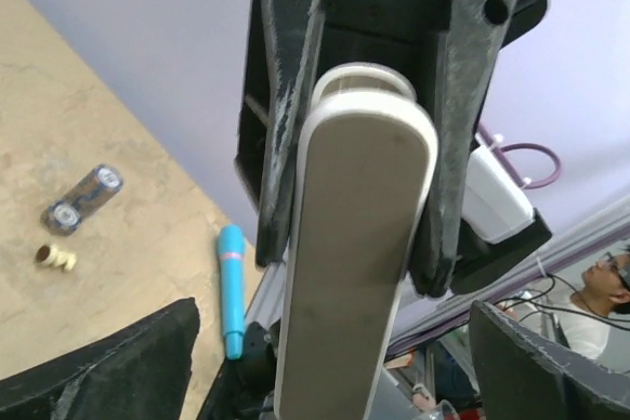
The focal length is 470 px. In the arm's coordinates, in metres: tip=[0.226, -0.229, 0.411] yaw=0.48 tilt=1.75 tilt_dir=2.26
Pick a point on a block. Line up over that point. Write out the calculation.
Block: at (357, 250)
Going straight down, the gripper lands: below the image
Gap right in the image: about -0.027 m
Gap up in the image: about -0.026 m, after correcting for the viewing angle (in raw pixels, the point is above the landing spot)
Image right, in the arm's axes = (cos(yaw), sin(yaw)) = (cos(0.48), sin(0.48)) = (0.887, 0.462)
Image up, in the arm's axes = (-sin(yaw), cos(yaw)) = (-0.462, 0.887)
Move = gap right * image right + gap up * image up = -0.027 * (0.887, 0.462) + (-0.026) * (-0.462, 0.887) = (-0.012, -0.036) m
Goal = tip + move = (0.226, -0.229) + (-0.012, -0.036) = (0.214, -0.265) m
Length of the move = sqrt((-0.012)^2 + (-0.036)^2) = 0.038 m
Lined up before the move (within 0.02 m)? 0.038 >= 0.02, so no
